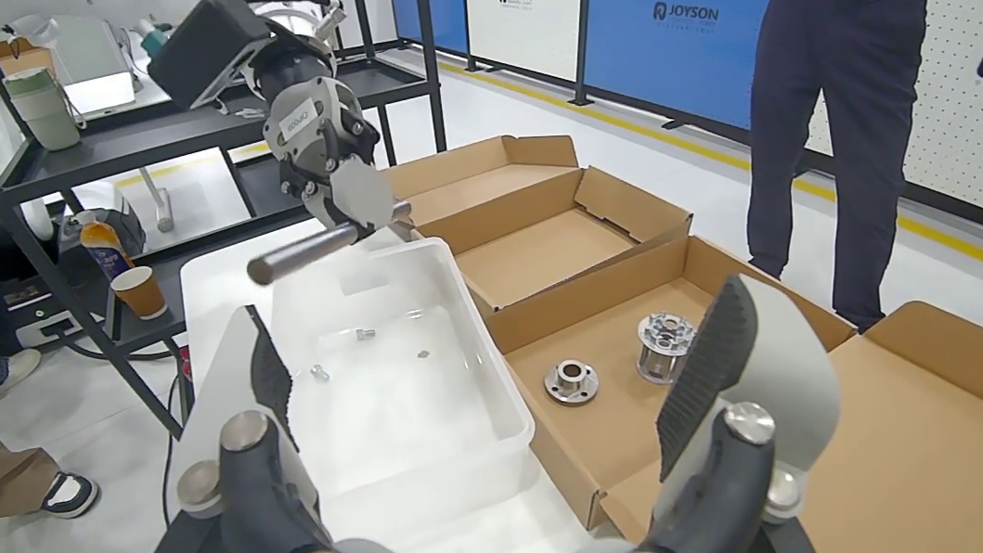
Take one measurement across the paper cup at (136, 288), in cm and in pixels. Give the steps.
True size ~ 11.2 cm
Opposite edges: (127, 270), (151, 319)
Apparent size = sqrt((151 - 127)**2 + (319 - 270)**2) = 55 px
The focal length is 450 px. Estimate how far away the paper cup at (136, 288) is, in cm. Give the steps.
Distance = focal length * true size / apparent size = 450 * 11.2 / 55 = 91.6 cm
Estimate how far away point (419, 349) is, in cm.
50.3
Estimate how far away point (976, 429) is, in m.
0.34
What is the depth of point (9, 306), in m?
1.20
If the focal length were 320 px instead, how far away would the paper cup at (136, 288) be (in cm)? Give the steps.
Distance = focal length * true size / apparent size = 320 * 11.2 / 55 = 65.2 cm
